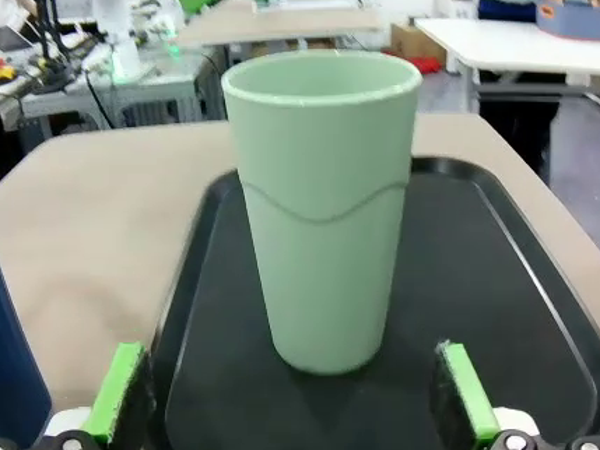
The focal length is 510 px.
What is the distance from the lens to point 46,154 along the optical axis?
1.984 feet

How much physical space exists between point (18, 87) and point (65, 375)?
1.55m

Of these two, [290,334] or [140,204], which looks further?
[140,204]

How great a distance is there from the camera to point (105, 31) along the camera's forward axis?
1.45 meters

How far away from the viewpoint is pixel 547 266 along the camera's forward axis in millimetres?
332

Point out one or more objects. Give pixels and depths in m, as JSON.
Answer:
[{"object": "tumbler", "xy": [322, 199], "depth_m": 0.206}]

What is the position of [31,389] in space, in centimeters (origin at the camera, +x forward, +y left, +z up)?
(23.5, 14.3, -8.9)

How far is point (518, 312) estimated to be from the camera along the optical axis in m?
0.31

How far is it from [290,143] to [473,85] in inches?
45.54

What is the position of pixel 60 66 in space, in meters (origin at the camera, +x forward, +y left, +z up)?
(1.654, 0.880, 0.579)

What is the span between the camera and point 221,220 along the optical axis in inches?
16.84

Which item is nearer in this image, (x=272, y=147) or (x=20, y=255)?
(x=272, y=147)

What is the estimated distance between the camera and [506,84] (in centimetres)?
127.8

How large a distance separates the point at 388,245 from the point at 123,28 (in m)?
1.49

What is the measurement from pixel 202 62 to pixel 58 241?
1397 mm

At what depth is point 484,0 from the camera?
4.638ft

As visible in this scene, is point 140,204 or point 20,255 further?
point 140,204

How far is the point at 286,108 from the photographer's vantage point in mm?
184
